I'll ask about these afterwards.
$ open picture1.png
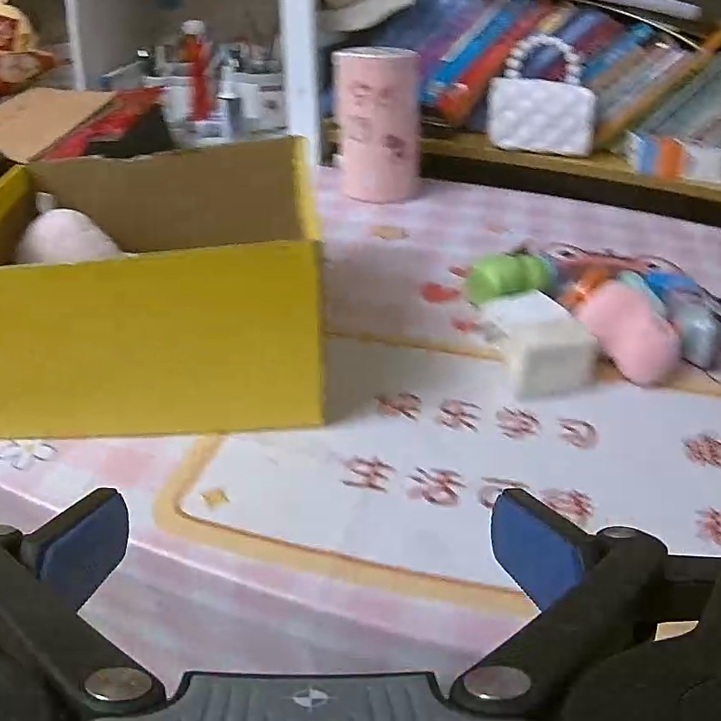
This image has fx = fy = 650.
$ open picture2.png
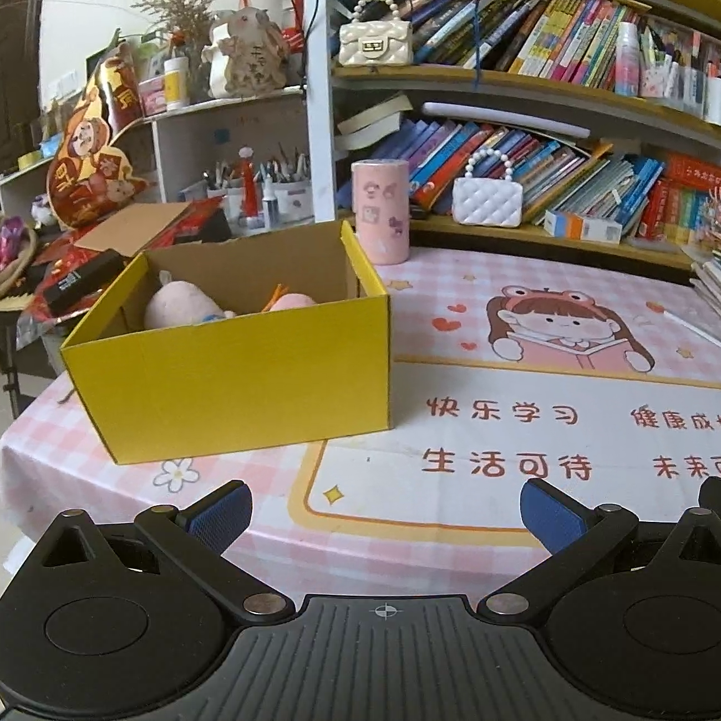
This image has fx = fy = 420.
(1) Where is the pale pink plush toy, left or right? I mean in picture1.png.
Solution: Right.
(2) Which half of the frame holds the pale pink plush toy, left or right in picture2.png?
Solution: Left.
